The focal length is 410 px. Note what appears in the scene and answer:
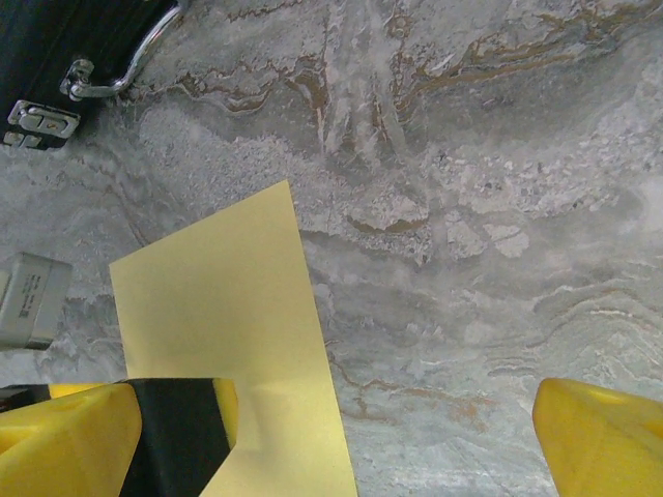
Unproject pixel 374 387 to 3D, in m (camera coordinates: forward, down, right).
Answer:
(0.188, 0.065, 0.019)

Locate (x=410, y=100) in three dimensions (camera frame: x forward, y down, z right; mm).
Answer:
(172, -63, 33)

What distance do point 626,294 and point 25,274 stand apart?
0.24 metres

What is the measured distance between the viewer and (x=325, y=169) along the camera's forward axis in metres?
0.20

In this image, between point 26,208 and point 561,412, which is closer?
point 561,412

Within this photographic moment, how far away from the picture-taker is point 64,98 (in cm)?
28.8

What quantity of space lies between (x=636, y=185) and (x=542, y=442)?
0.09m

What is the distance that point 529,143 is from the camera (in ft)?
0.48

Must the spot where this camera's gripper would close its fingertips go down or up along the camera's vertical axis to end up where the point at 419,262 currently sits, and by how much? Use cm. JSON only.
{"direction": "up", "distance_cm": 3.0}

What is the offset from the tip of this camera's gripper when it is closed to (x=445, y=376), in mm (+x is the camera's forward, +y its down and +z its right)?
(75, 18, 46)

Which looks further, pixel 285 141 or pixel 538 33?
pixel 285 141

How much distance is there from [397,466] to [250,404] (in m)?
0.10

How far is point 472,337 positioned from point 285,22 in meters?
0.18

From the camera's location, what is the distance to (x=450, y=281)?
16.6cm

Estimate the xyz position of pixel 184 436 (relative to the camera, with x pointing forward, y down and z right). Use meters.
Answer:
(0.171, 0.080, -0.063)

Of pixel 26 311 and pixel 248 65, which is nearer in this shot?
pixel 26 311

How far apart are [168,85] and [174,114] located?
22mm

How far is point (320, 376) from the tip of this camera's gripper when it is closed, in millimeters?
117

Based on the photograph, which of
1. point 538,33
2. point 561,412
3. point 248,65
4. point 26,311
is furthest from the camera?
point 248,65

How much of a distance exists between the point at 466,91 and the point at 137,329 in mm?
275

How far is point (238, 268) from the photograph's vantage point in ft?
0.78

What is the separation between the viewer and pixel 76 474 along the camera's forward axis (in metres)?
0.07

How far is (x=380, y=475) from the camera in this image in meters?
0.19

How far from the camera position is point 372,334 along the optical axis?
188 millimetres

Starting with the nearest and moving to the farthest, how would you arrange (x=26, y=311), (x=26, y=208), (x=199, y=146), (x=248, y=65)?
(x=26, y=311)
(x=248, y=65)
(x=199, y=146)
(x=26, y=208)

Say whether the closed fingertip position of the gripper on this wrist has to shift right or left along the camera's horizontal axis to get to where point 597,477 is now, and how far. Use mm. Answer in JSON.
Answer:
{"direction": "right", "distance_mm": 48}

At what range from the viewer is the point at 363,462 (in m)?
0.19
